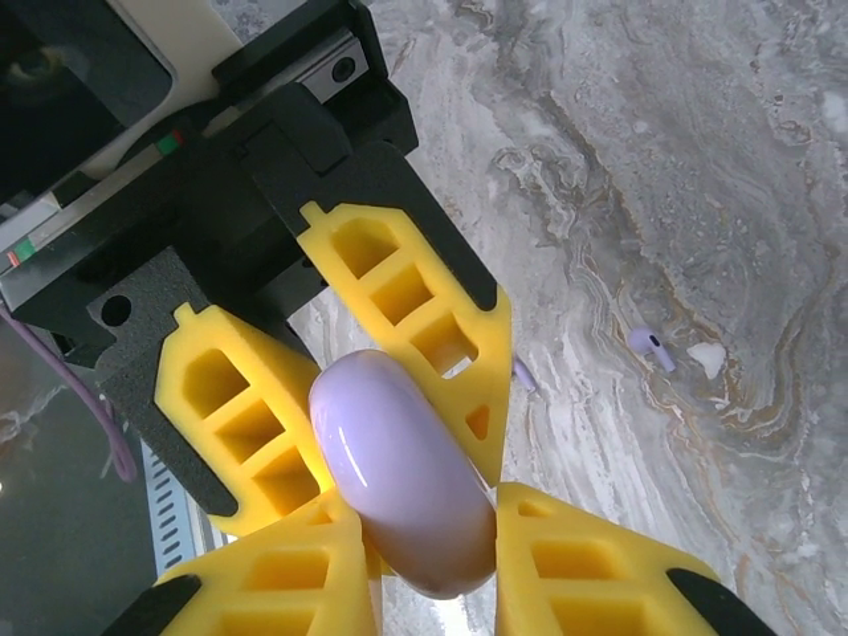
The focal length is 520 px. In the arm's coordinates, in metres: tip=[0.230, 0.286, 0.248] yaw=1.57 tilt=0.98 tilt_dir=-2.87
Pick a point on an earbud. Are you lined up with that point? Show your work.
Earbud: pixel (643, 341)
Going straight down, the gripper lands at: (432, 514)
Offset right in the picture ≈ 0.049 m
Offset up in the picture ≈ 0.115 m
Picture right, in the arm's axes = (cos(yaw), sin(yaw)) = (cos(1.57), sin(1.57)) = (0.001, 1.000)
Picture up, in the arm's axes = (-sin(yaw), cos(yaw)) = (-1.000, 0.001)
Move = offset right × picture right + offset up × picture up = 0.049 × (0.001, 1.000) + 0.115 × (-1.000, 0.001) = (-0.115, 0.049) m
Goal = tip + move = (0.230, 0.286) + (-0.115, 0.049) = (0.115, 0.335) m
Distance to move = √((-0.115)² + 0.049²) = 0.125 m
Lined up (within 0.02 m)? 0.125 ≥ 0.02, so no
